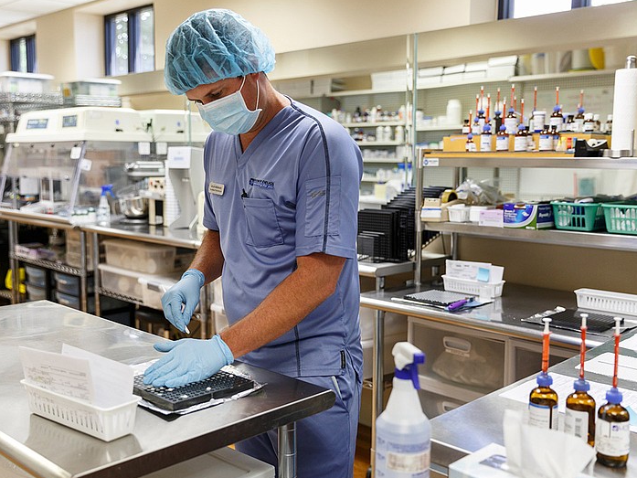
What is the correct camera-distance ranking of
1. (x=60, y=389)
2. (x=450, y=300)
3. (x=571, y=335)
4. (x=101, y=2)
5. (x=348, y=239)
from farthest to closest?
(x=101, y=2), (x=450, y=300), (x=571, y=335), (x=348, y=239), (x=60, y=389)

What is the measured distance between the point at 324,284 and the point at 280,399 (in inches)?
13.3

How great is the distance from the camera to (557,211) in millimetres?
2759

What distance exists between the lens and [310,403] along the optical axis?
58.3 inches

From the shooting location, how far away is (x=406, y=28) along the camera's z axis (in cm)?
464

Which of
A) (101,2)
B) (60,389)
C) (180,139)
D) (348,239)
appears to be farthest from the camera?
(101,2)

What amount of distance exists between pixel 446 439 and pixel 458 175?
240 cm

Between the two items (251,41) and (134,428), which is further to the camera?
(251,41)

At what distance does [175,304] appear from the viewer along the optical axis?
1.87m

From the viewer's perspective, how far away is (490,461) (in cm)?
115

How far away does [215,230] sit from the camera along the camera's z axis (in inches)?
83.5

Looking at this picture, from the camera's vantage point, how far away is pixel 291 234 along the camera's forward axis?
176 centimetres

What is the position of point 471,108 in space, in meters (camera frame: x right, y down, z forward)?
(1.33, -1.14, 5.88)

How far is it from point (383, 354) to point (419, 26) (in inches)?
101

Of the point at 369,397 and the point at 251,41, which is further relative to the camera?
the point at 369,397

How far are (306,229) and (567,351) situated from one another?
1189 mm

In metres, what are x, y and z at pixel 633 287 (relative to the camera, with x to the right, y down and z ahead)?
(1.37, 0.21, 2.94)

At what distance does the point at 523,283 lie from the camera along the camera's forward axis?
10.8 feet

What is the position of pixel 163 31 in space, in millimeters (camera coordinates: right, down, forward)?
(-1503, -2007, 6451)

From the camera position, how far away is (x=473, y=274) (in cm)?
299

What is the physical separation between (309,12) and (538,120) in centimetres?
295

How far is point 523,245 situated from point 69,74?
6.35 m

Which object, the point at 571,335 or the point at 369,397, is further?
the point at 369,397
